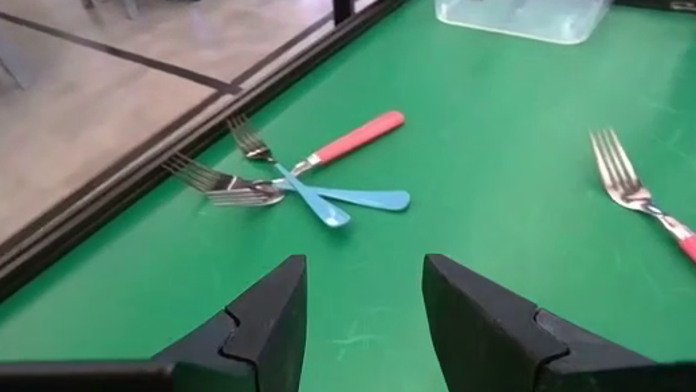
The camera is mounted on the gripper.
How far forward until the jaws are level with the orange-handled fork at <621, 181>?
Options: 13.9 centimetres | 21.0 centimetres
21.0 centimetres
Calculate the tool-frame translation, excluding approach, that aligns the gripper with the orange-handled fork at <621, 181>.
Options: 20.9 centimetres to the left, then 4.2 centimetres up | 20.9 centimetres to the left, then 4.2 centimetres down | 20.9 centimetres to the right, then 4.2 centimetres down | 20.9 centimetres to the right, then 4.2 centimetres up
20.9 centimetres to the right, then 4.2 centimetres down
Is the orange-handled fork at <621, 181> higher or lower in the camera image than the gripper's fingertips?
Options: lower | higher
higher
